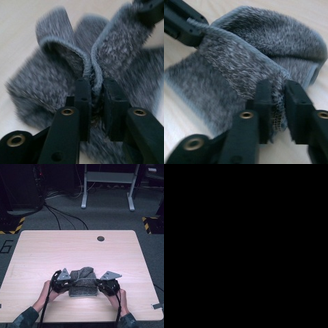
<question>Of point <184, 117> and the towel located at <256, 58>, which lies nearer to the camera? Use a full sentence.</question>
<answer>Of point <184, 117> and the towel located at <256, 58>, the shallower in depth is the towel located at <256, 58>.</answer>
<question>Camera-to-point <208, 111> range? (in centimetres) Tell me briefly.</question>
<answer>Along the camera's viewing axis, point <208, 111> is 14.4 centimetres out.</answer>
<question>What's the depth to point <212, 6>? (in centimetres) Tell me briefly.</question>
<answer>The distance from the camera to point <212, 6> is 29.3 centimetres.</answer>
